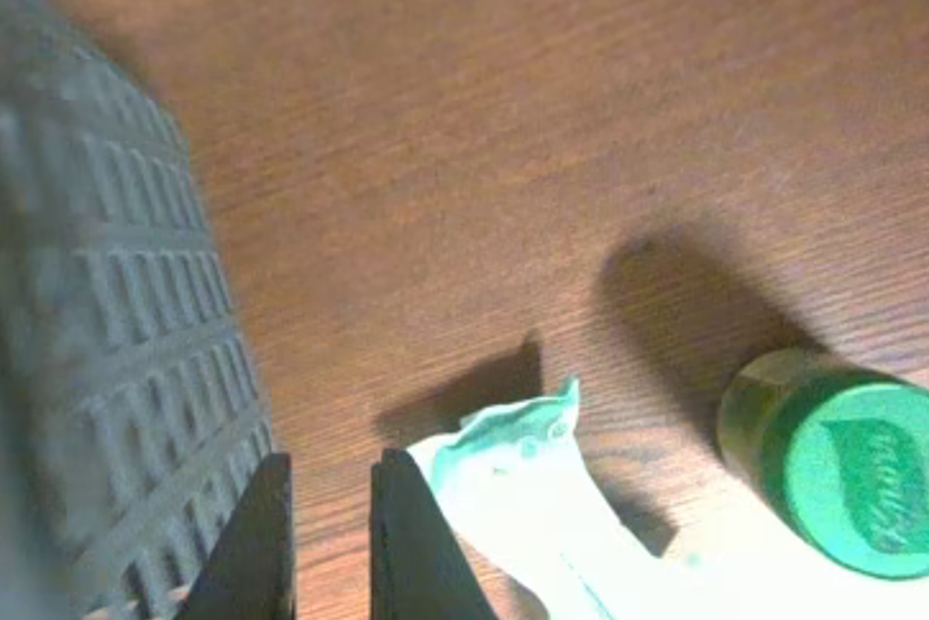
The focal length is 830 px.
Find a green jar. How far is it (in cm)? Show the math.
Pixel: (861, 457)
Endpoints: (813, 544), (896, 379)
Apparent span = √((896 - 813)² + (544 - 379)²) = 185 px
Real span ≈ 6.1 cm
Depth = focal length × real span / apparent span = 830 × 6.1 / 185 = 27.4 cm
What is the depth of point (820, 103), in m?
0.36
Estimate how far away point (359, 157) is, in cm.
39.0
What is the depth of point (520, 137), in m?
0.38
